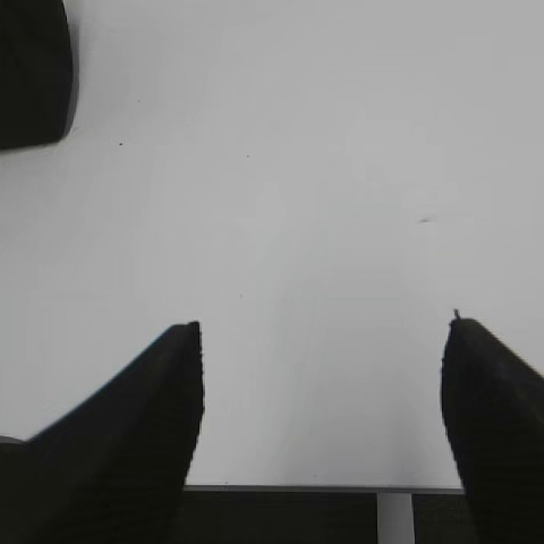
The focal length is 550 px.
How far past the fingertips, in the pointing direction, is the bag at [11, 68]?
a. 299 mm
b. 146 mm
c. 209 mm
a

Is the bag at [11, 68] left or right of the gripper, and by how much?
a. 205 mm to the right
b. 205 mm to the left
b

